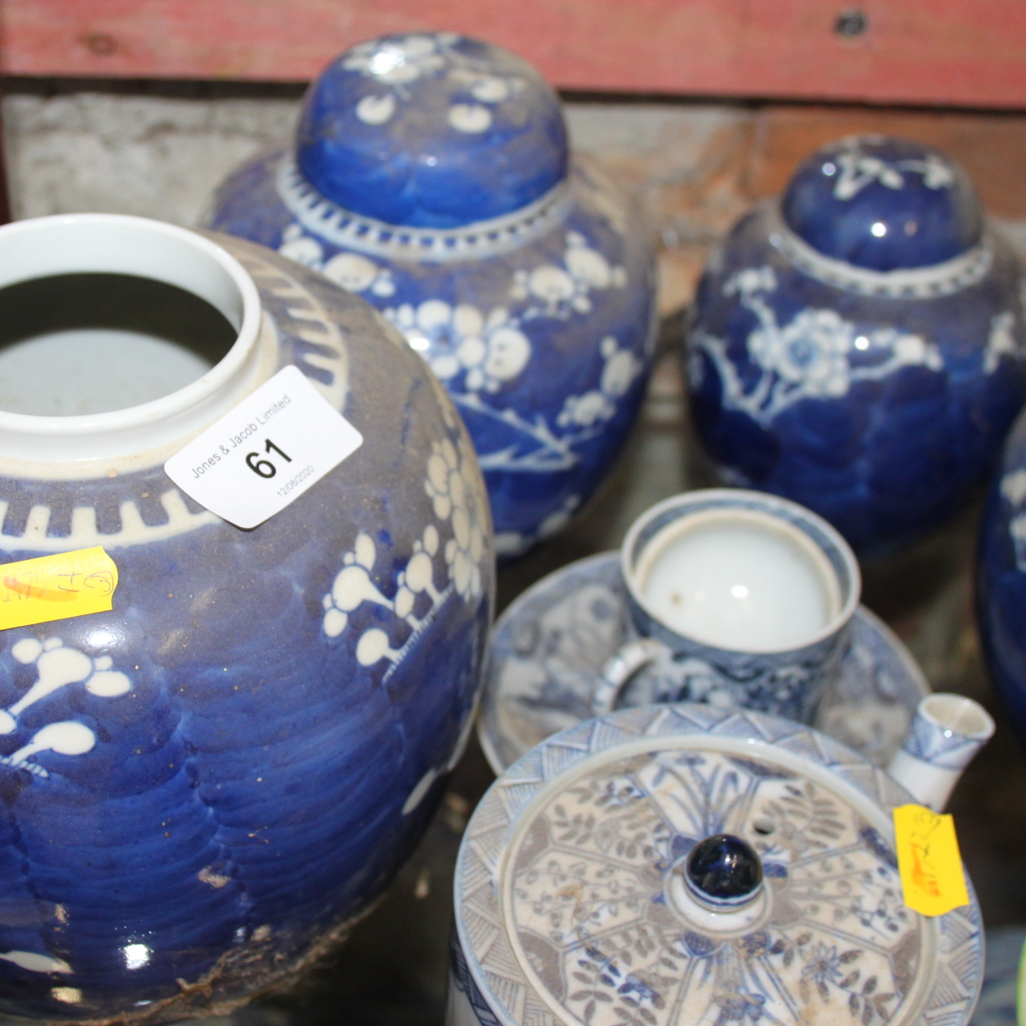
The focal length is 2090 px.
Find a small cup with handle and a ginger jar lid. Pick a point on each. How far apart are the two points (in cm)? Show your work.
Small cup with handle: at (734, 604), depth ≈ 66.0 cm
Ginger jar lid: at (431, 132), depth ≈ 62.1 cm
Difference across the image ≈ 17.3 cm
Depth difference = 66.0 − 62.1 = 3.9 cm
Total distance = √(difference across the image² + depth difference²) = √(17.3² + 3.9²) = 17.7 cm
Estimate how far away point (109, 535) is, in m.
0.455
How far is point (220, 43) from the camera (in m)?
0.787
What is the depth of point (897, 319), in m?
0.667
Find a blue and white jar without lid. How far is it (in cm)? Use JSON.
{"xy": [98, 720], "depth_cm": 45.0}
